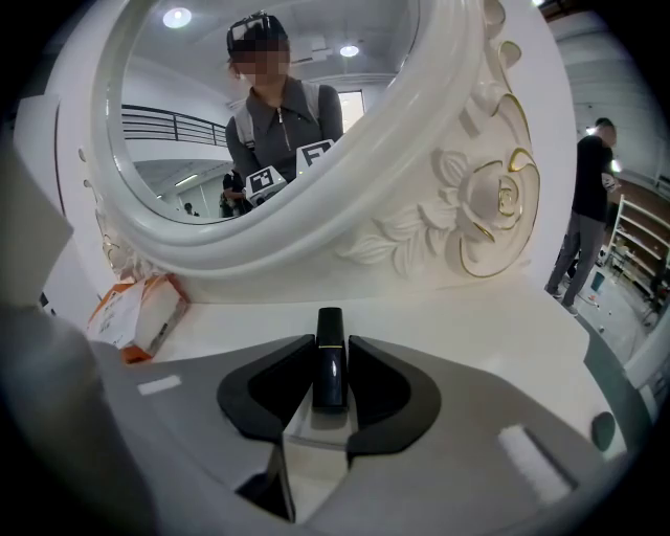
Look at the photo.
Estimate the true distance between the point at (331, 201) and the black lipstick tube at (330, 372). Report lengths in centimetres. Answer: 11.1 centimeters
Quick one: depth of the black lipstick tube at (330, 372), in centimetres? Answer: 9.2 centimeters
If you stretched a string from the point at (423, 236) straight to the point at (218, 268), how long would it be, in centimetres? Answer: 18.2 centimeters
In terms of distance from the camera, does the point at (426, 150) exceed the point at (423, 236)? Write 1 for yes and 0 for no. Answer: 0
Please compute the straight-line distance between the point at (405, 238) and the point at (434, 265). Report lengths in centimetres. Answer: 4.2 centimeters
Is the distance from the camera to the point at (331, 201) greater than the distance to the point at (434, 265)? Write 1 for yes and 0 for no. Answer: 0
